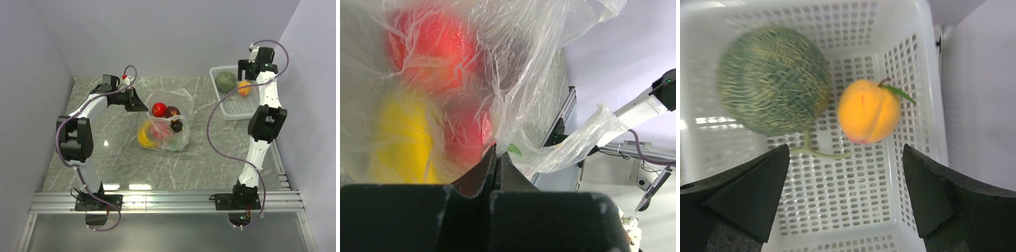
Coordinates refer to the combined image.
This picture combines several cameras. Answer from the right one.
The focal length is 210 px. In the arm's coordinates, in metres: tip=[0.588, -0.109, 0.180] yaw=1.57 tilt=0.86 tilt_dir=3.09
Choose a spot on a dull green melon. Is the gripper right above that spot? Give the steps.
Dull green melon: pixel (773, 81)
Spot straight below the gripper: (843, 135)
Offset right in the image ≈ -0.063 m
Offset up in the image ≈ 0.057 m
Image right, in the arm's axes = (cos(yaw), sin(yaw)) = (cos(1.57), sin(1.57)) = (0.001, 1.000)
Image up, in the arm's axes = (-sin(yaw), cos(yaw)) = (-1.000, 0.001)
Move = offset right × image right + offset up × image up = -0.063 × (0.001, 1.000) + 0.057 × (-1.000, 0.001) = (-0.057, -0.063) m
Target = tip + move = (0.588, -0.109) + (-0.057, -0.063) = (0.531, -0.172) m
Length of the move = √((-0.057)² + (-0.063)²) = 0.085 m
Lined up (within 0.02 m)? 0.085 ≥ 0.02, so no
